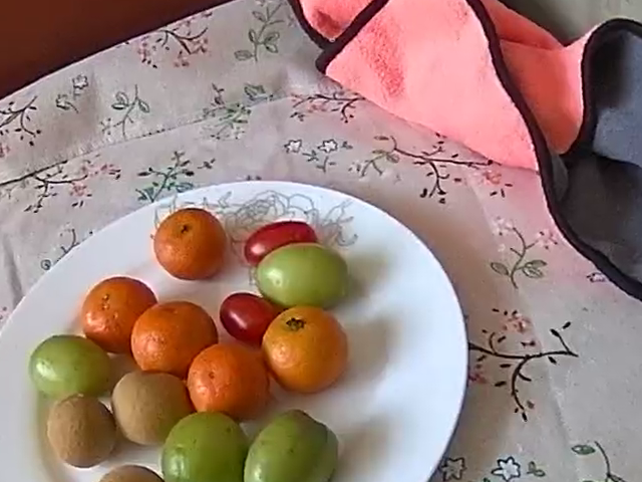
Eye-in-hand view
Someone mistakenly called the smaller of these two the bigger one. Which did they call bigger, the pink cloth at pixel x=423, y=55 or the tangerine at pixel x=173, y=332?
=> the tangerine
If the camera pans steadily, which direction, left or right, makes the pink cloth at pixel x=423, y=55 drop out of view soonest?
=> left
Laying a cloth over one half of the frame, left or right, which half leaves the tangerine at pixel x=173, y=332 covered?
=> left
